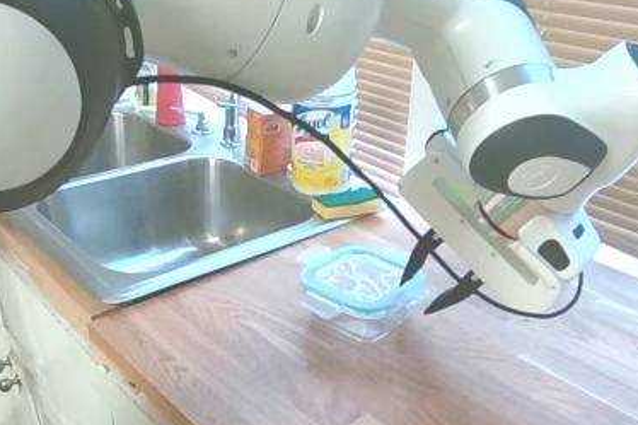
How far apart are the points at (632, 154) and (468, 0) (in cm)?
17.6
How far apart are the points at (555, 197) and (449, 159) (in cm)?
13.9
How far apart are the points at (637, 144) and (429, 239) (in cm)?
23.9
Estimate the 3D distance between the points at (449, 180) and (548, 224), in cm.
11.1
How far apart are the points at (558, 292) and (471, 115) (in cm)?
21.4
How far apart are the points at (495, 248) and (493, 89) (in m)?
0.20
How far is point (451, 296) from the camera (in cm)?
72.6
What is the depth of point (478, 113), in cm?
49.5
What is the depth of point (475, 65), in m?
0.51
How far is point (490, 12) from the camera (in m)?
0.52
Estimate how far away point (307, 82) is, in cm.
36.4
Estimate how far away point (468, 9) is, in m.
0.52
